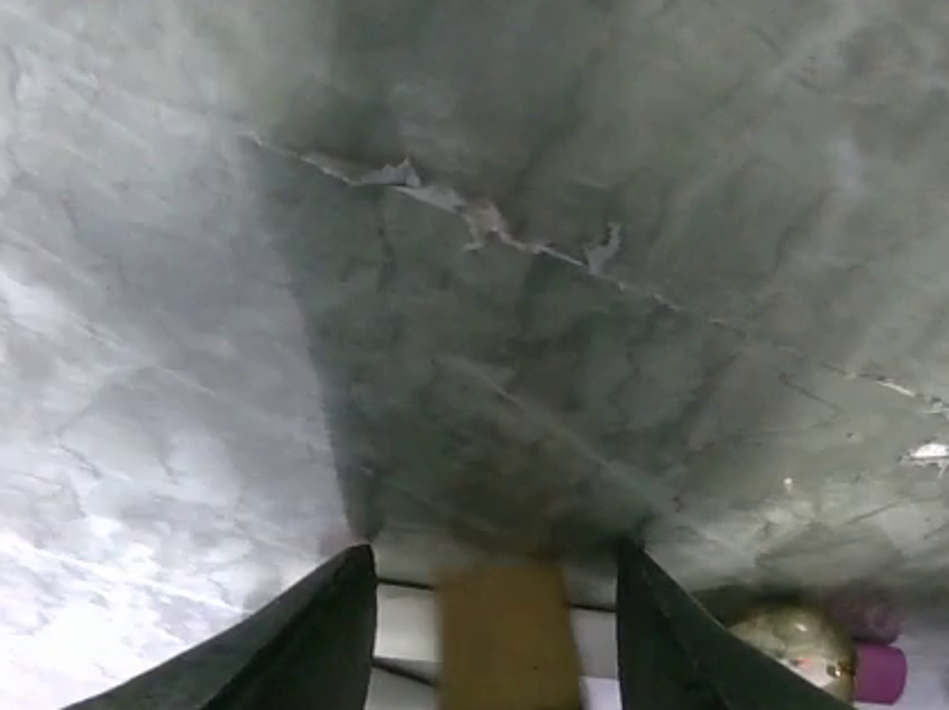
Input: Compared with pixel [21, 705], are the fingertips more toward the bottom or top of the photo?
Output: The fingertips are closer to the top edge than pixel [21, 705].
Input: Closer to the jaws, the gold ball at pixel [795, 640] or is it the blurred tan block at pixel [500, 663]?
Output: That would be the blurred tan block.
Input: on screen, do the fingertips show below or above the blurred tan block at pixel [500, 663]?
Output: The fingertips appear above the blurred tan block at pixel [500, 663] in the picture.
